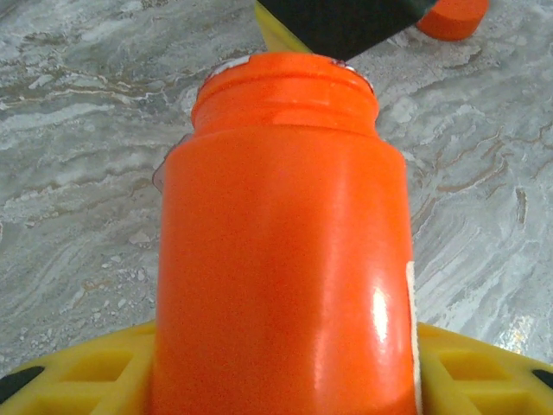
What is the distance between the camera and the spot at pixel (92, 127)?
About 21.6cm.
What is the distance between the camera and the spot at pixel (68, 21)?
About 25.8cm.
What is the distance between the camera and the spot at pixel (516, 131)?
About 22.4cm.
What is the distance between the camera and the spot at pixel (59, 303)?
About 16.9cm.
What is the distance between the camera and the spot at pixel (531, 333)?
About 17.0cm.
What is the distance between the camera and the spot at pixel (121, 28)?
About 25.6cm.
